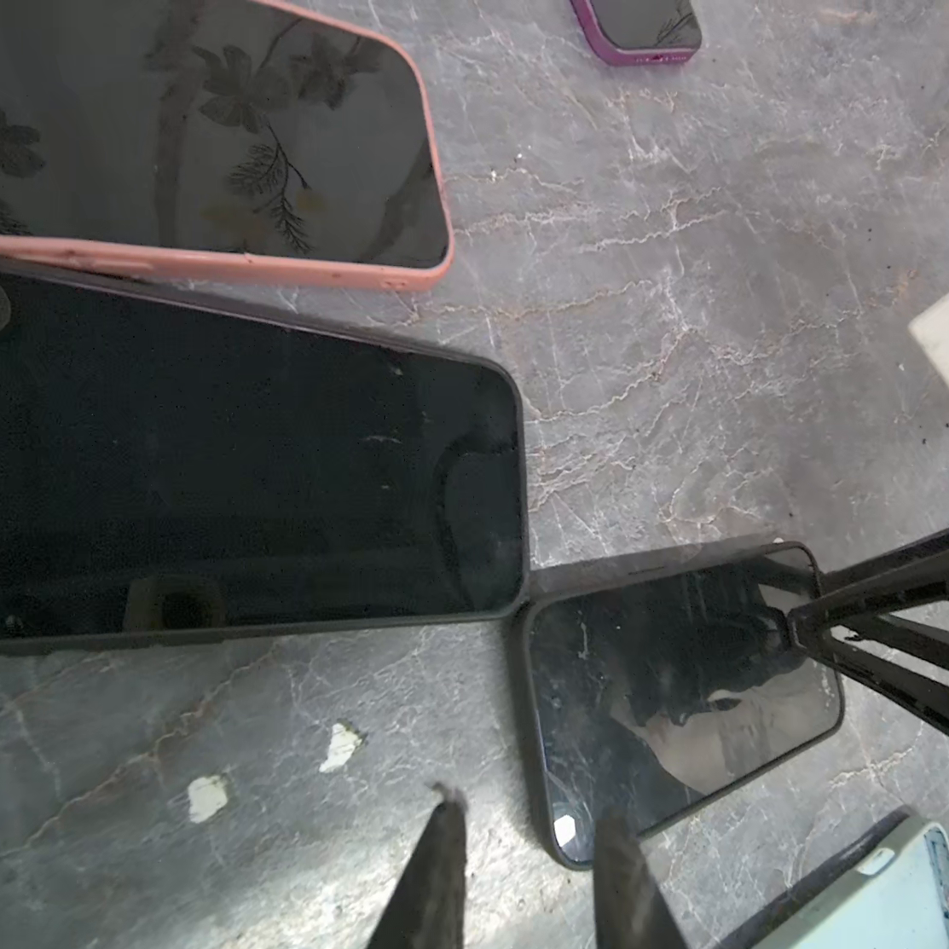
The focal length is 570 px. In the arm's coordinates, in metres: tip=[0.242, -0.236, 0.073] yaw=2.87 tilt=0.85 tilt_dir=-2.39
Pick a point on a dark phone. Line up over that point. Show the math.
Dark phone: pixel (72, 460)
Going straight down, the gripper lands at: (526, 835)
Offset right in the image: about -0.075 m
Offset up in the image: about 0.065 m
Image right, in the arm's axes = (cos(yaw), sin(yaw)) = (cos(2.87), sin(2.87)) = (-0.963, 0.268)
Image up, in the arm's axes = (-sin(yaw), cos(yaw)) = (-0.268, -0.963)
Move = offset right * image right + offset up * image up = -0.075 * (-0.963, 0.268) + 0.065 * (-0.268, -0.963) = (0.055, -0.083) m
Goal = tip + move = (0.242, -0.236) + (0.055, -0.083) = (0.297, -0.319) m
Length of the move = sqrt(0.055^2 + (-0.083)^2) = 0.100 m
Lined up before the move (within 0.02 m)? 0.100 >= 0.02, so no
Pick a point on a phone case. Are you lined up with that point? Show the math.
Phone case: pixel (299, 271)
Going straight down, the gripper lands at: (526, 835)
Offset right in the image: about -0.036 m
Offset up in the image: about 0.121 m
Image right, in the arm's axes = (cos(yaw), sin(yaw)) = (cos(2.87), sin(2.87)) = (-0.963, 0.268)
Image up, in the arm's axes = (-sin(yaw), cos(yaw)) = (-0.268, -0.963)
Move = offset right * image right + offset up * image up = -0.036 * (-0.963, 0.268) + 0.121 * (-0.268, -0.963) = (0.002, -0.126) m
Goal = tip + move = (0.242, -0.236) + (0.002, -0.126) = (0.244, -0.362) m
Length of the move = sqrt(0.002^2 + (-0.126)^2) = 0.126 m
Lined up (within 0.02 m)? 0.126 >= 0.02, so no
